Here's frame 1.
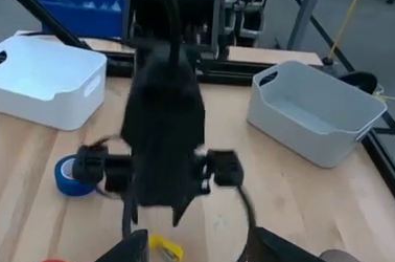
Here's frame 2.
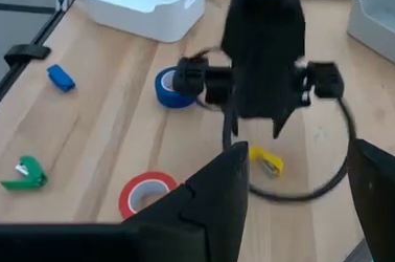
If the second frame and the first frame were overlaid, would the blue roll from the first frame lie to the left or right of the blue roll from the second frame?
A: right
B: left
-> B
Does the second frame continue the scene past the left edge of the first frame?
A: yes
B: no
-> A
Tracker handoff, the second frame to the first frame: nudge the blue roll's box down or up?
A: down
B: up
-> A
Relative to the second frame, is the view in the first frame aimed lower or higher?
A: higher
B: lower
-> A
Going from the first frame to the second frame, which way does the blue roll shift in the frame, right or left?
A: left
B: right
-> B
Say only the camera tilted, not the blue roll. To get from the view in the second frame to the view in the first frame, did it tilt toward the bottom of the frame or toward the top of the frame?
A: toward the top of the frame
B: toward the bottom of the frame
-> A
